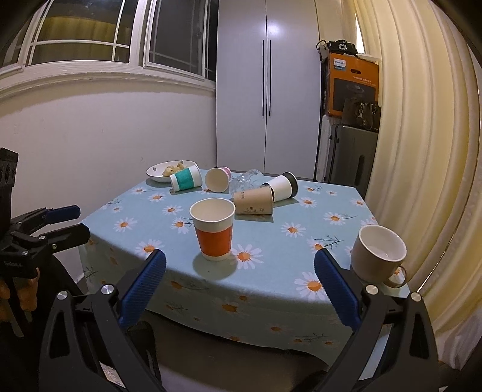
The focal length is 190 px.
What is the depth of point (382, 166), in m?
0.962
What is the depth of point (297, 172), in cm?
175.4
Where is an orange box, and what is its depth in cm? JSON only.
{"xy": [350, 77], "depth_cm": 98.4}
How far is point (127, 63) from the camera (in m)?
0.626
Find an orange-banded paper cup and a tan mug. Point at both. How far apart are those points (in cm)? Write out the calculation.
Orange-banded paper cup: at (213, 215), depth ≈ 30.6 cm
Tan mug: at (389, 251), depth ≈ 23.8 cm
Difference across the image ≈ 31.5 cm
Depth difference = 30.6 − 23.8 = 6.8 cm
Total distance = √(difference across the image² + depth difference²) = √(31.5² + 6.8²) = 32.2 cm
